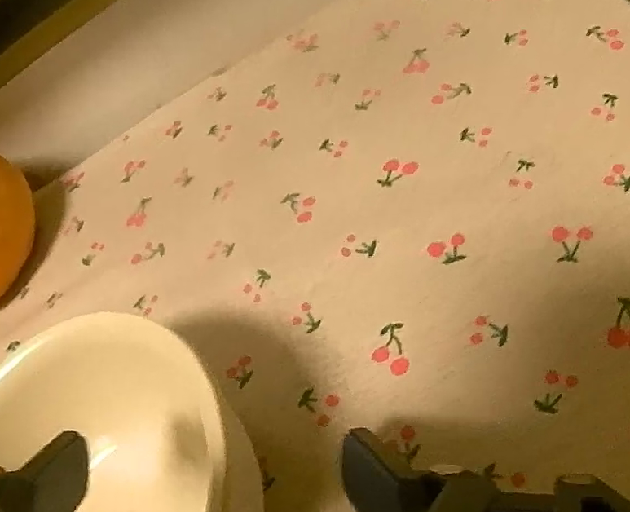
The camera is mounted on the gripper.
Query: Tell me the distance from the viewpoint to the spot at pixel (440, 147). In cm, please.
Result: 23.0 cm
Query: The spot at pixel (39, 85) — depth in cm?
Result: 31.3 cm
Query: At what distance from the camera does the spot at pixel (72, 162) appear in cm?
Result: 35.1 cm
